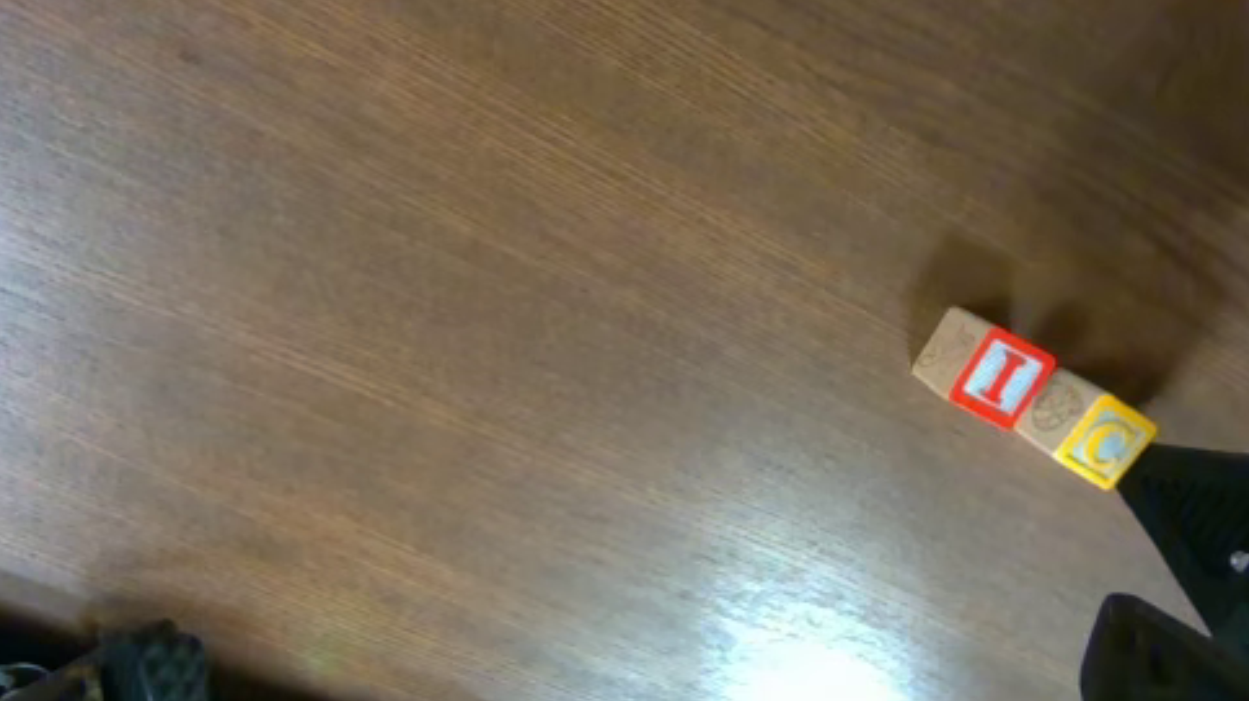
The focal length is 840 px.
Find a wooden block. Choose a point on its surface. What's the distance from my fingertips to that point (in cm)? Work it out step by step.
Where the fingertips would meet: at (610, 664), depth ≈ 9.5 cm
Wooden block: at (983, 366), depth ≈ 29.3 cm
Forward = object depth - fingertip depth = 29.3 - 9.5 = 19.8 cm
Right of the fingertips ≈ 12.8 cm
Down from the fingertips ≈ -3.4 cm
Total distance = sqrt(forward^2 + right^2 + down^2) = sqrt(19.8^2 + 12.8^2 + (-3.4)^2) = 23.8 cm
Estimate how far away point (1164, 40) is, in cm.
29.3
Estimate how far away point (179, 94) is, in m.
0.268
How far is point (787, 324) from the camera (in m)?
0.312
